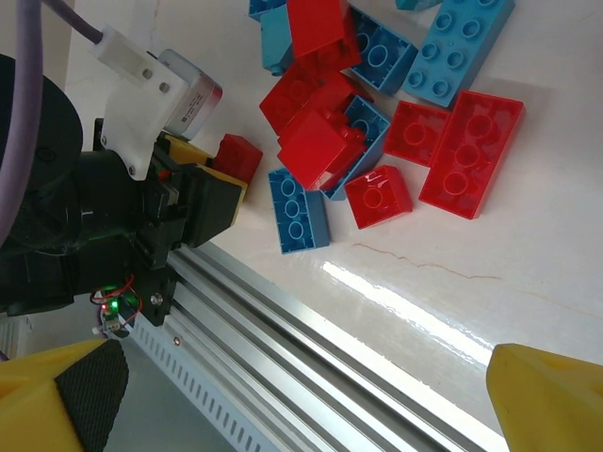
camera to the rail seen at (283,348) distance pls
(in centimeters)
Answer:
I'd say 31.5 cm.
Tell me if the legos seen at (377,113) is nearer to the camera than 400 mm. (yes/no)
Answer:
Yes.
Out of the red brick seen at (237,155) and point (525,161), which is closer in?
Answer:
Point (525,161) is closest.
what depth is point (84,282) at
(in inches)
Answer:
Estimated at 15.3 in.
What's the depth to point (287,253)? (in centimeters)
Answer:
Depth: 30.2 cm.
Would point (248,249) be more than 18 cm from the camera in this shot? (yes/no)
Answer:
Yes.
